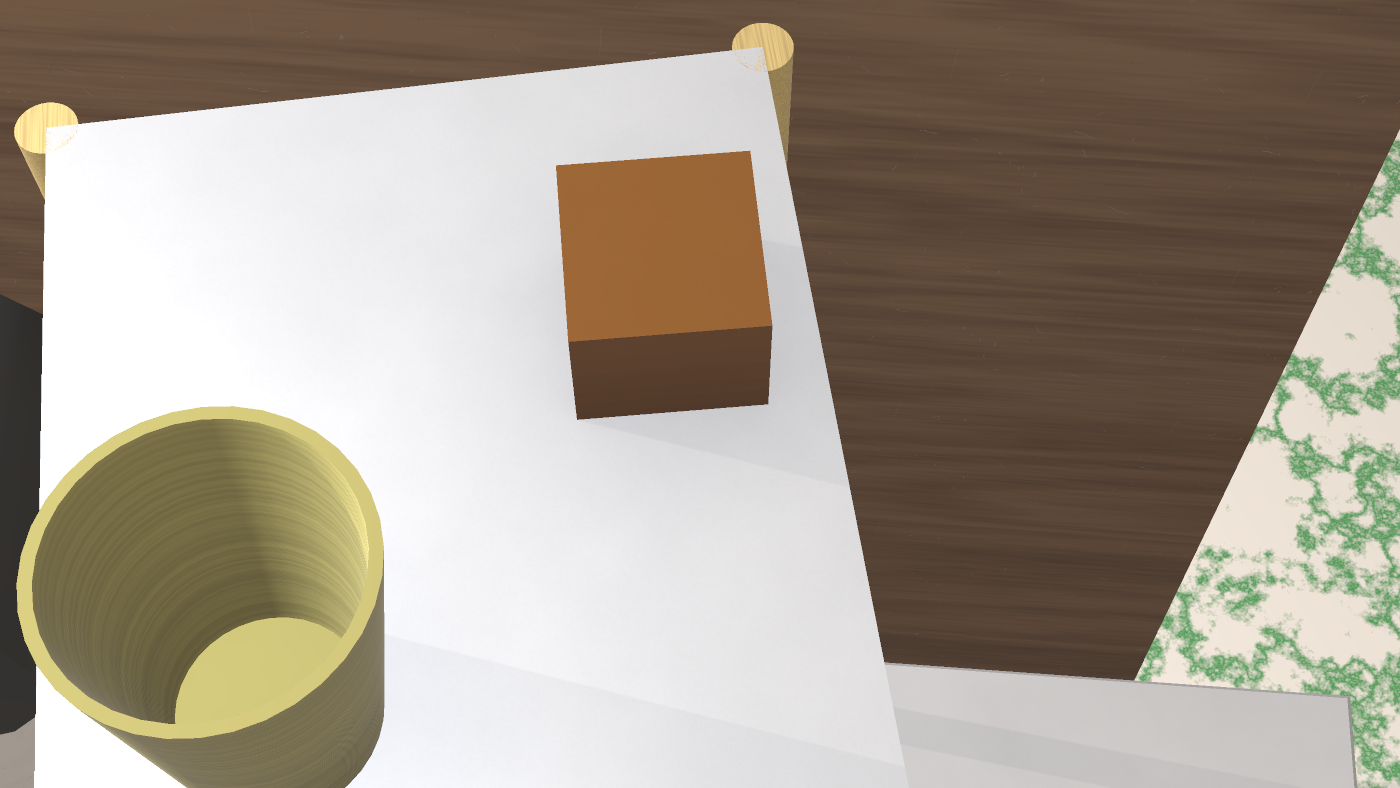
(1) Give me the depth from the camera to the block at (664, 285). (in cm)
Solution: approximately 49.8 centimetres
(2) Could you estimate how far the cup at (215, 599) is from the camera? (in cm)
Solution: approximately 48.0 centimetres
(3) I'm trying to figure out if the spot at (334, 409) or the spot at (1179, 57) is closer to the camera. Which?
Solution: the spot at (334, 409)
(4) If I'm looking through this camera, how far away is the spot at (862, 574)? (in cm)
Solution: approximately 50.2 centimetres
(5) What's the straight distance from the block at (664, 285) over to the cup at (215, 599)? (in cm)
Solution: approximately 12.8 centimetres
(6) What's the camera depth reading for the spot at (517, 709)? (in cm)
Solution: approximately 48.5 centimetres
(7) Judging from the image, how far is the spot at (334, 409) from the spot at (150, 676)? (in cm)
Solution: approximately 8.8 centimetres
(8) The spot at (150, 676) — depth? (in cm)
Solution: approximately 46.8 centimetres
